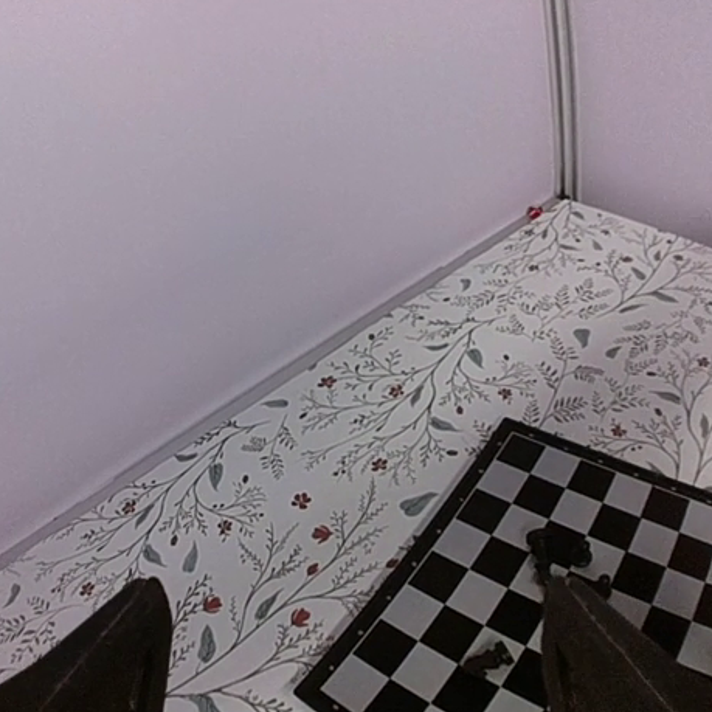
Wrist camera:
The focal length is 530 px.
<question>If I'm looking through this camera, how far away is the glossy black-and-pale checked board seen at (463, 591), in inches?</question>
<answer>13.0 inches</answer>
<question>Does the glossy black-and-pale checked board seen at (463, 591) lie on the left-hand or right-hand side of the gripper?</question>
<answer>right</answer>
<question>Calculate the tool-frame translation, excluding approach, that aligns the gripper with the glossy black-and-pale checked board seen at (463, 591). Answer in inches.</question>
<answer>right by 2.9 inches; down by 8.2 inches</answer>
